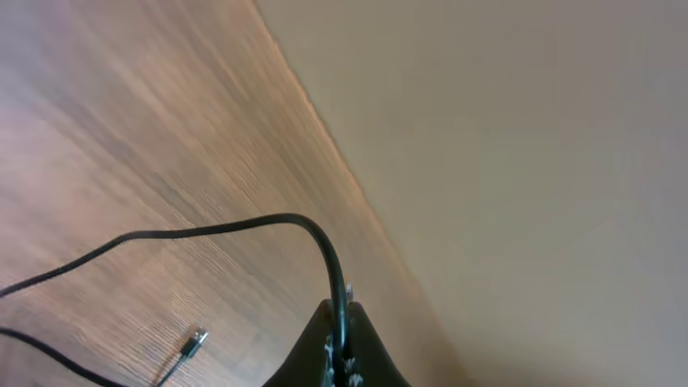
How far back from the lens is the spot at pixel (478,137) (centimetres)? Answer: Roughly 44.1 centimetres from the viewpoint.
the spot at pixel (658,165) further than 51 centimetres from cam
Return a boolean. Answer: False
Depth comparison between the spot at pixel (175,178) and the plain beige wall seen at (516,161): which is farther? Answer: The plain beige wall seen at (516,161), I'd say.
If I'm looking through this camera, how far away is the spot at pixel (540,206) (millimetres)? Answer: It's about 475 millimetres away.
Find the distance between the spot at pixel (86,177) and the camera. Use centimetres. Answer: 29.6 centimetres.
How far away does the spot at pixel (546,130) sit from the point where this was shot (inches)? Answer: Depth: 15.6 inches.
